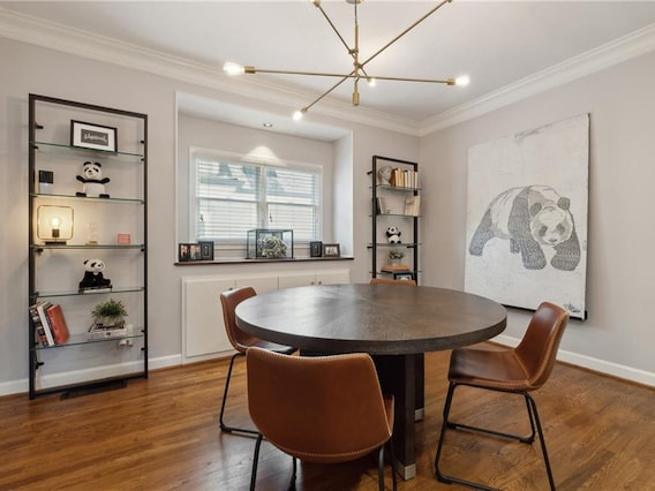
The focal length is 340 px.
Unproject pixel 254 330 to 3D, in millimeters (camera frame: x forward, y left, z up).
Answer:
(1388, 293, -343)

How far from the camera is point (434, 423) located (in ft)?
6.91

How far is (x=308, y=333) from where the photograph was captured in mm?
1257

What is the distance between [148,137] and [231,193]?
119 cm

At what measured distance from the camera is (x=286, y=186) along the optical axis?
14.4 feet

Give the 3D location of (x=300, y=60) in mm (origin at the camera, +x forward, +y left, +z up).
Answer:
(3033, 235, 1646)

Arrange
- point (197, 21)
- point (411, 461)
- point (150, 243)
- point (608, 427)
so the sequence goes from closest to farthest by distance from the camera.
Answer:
point (411, 461), point (608, 427), point (197, 21), point (150, 243)

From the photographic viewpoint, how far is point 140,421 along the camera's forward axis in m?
2.18

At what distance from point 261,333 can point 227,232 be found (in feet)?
9.42

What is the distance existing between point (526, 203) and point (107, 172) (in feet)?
12.6

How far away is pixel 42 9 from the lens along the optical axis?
2463 millimetres

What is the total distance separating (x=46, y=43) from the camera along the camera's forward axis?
2.65 m

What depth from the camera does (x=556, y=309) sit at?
1661mm

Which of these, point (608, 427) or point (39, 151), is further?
point (39, 151)

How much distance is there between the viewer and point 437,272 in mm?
4395

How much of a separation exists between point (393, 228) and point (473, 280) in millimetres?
1181

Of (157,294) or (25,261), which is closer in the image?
(25,261)

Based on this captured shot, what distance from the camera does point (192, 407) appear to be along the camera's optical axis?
237 cm

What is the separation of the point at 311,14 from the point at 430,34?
3.06 feet

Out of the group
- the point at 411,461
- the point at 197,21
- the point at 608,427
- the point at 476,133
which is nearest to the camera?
the point at 411,461

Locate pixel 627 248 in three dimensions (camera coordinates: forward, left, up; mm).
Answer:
(2667, -2454, -24)

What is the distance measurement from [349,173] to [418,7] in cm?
208
